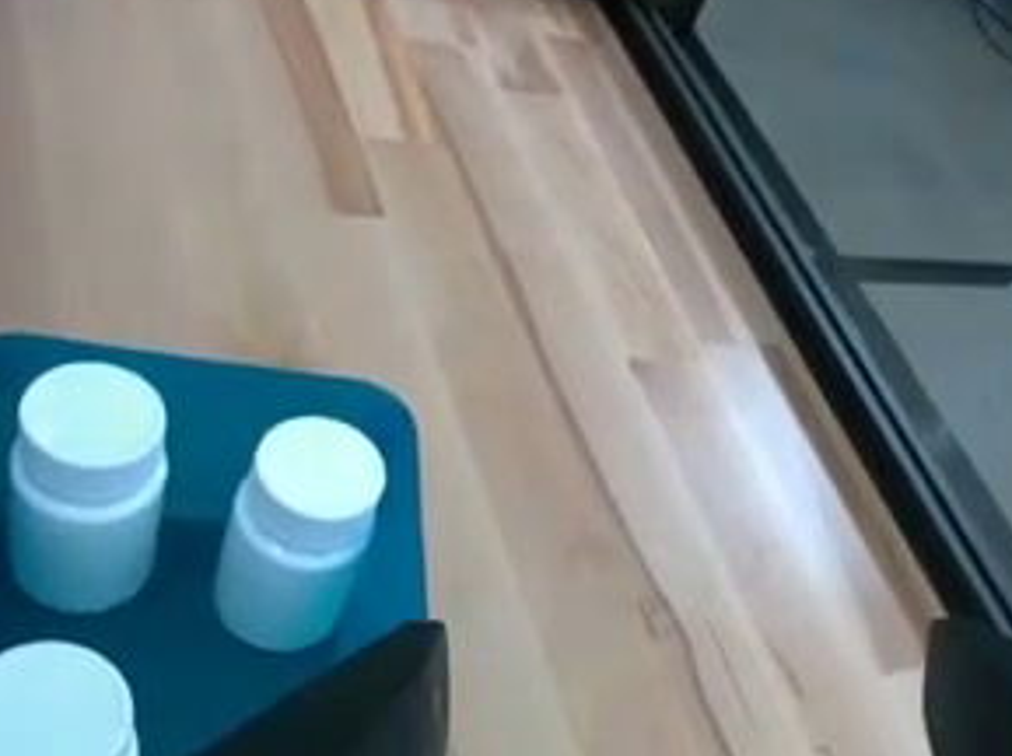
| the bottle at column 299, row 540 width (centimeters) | 3.7 |
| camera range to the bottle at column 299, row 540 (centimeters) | 30.6 |
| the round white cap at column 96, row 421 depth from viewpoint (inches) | 11.5 |
